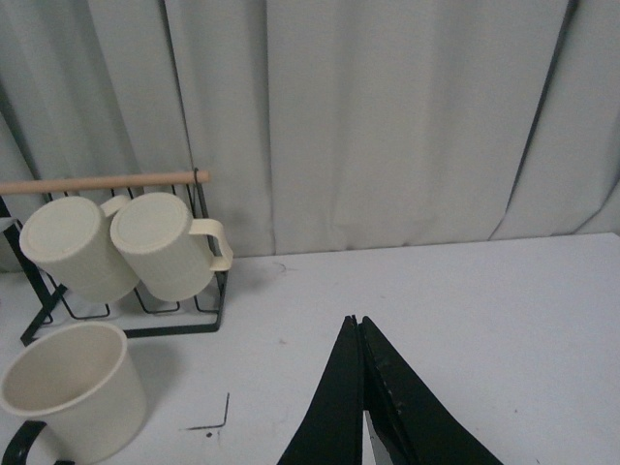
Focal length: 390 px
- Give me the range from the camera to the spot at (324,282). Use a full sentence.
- Looking through the camera, the spot at (324,282) is about 544 millimetres away.
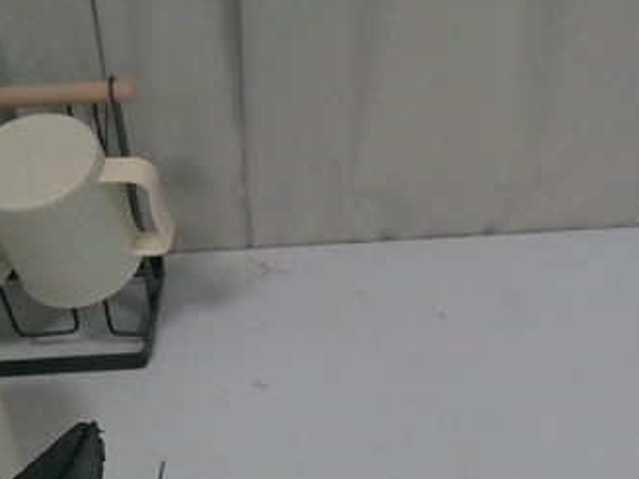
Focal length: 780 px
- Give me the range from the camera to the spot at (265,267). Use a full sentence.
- Looking through the camera, the spot at (265,267) is about 639 millimetres away.
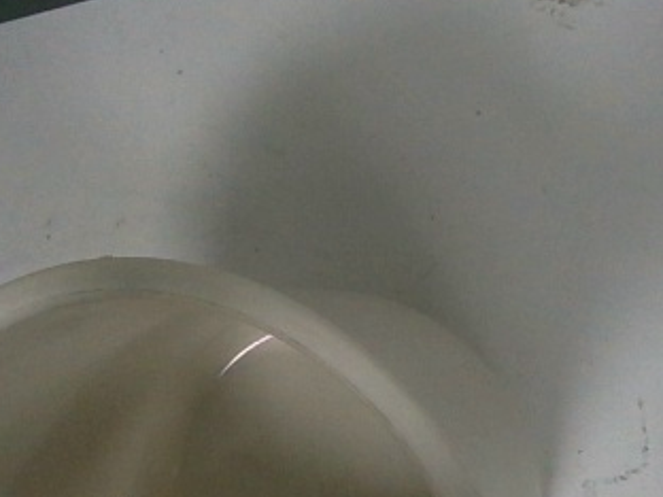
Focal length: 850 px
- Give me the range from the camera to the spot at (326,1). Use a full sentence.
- Looking through the camera, the spot at (326,1) is about 196 millimetres away.
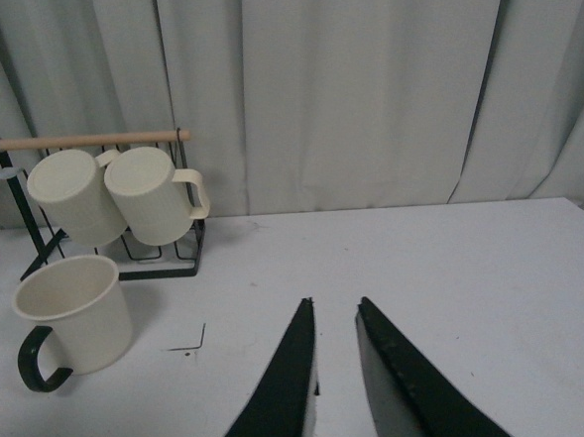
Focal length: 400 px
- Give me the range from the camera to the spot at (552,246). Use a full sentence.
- Looking through the camera, the spot at (552,246) is about 574 millimetres away.
